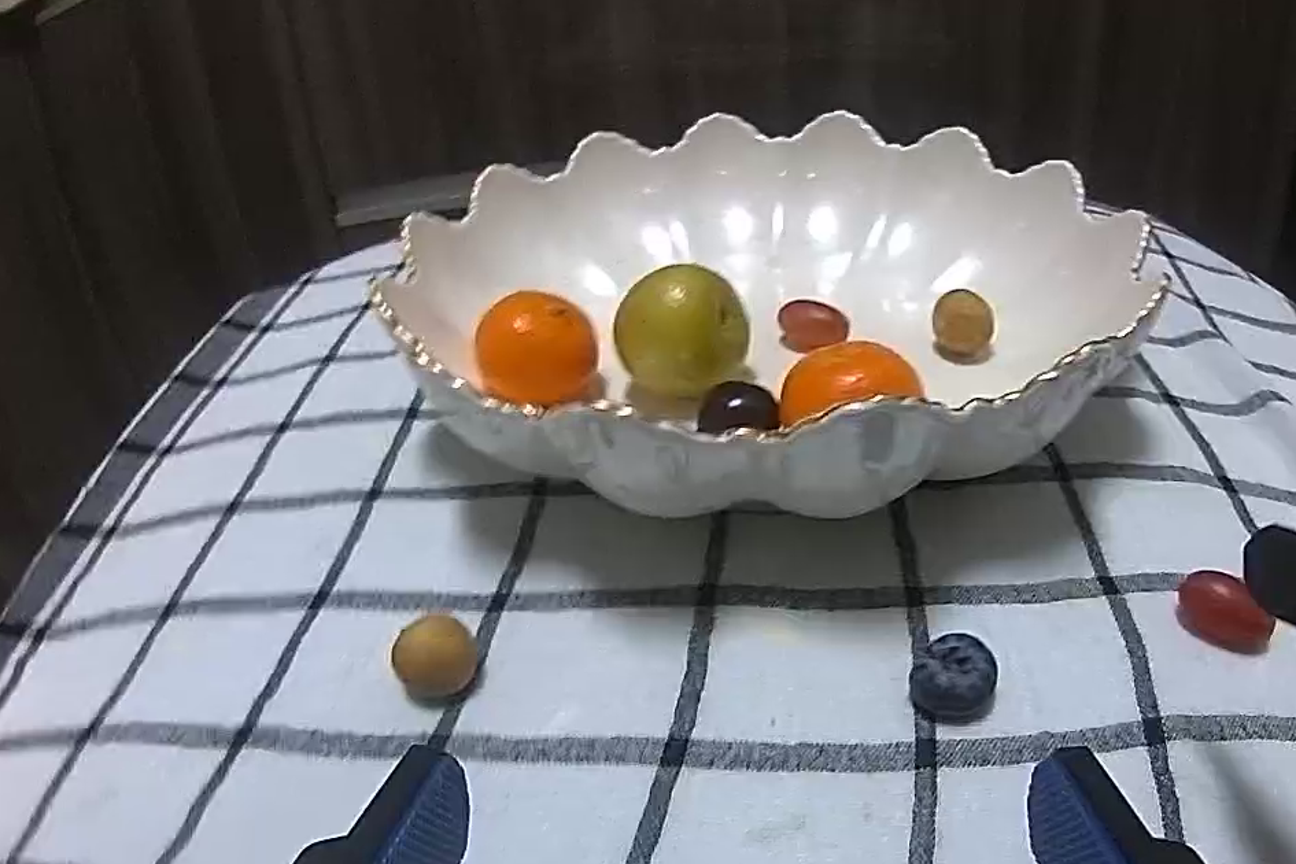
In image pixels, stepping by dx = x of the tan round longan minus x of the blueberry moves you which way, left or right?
Left

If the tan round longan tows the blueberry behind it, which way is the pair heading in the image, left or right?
Left

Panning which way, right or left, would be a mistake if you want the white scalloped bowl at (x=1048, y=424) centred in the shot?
Left

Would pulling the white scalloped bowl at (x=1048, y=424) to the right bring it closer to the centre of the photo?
No

